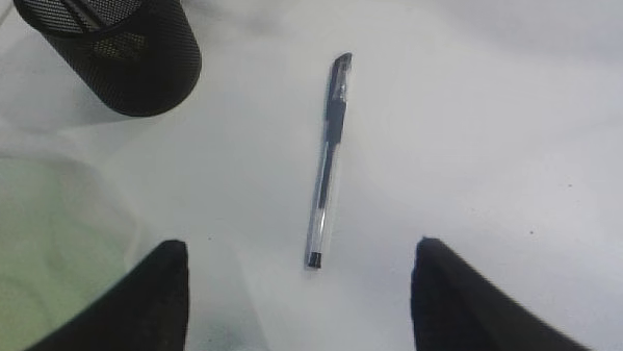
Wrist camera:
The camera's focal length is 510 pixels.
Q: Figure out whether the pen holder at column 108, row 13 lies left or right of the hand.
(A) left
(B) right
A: (A) left
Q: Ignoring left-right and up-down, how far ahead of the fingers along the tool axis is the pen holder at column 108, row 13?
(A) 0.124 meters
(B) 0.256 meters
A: (B) 0.256 meters
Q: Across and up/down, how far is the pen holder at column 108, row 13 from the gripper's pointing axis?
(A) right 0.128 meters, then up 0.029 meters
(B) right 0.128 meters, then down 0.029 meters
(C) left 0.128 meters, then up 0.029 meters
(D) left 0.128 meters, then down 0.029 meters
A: (C) left 0.128 meters, then up 0.029 meters
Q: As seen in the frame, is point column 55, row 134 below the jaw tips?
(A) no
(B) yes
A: (A) no
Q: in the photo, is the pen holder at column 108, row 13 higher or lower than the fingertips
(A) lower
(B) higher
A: (B) higher
